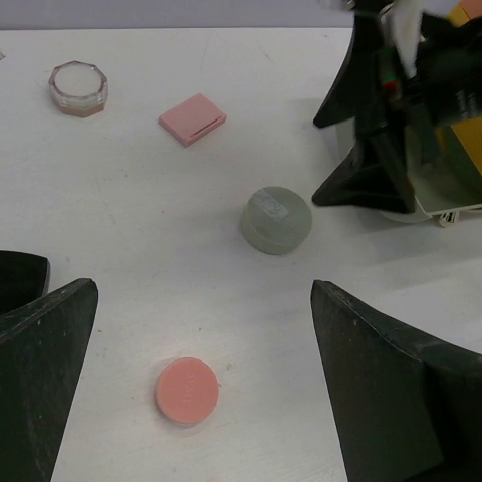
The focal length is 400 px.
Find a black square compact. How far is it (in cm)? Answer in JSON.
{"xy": [4, 283], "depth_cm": 35.2}
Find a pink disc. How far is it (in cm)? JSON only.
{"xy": [187, 391], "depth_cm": 34.3}
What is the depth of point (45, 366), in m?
0.108
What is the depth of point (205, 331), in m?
0.388
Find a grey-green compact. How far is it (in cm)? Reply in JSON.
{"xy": [276, 219], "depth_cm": 43.2}
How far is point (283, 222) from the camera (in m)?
0.431
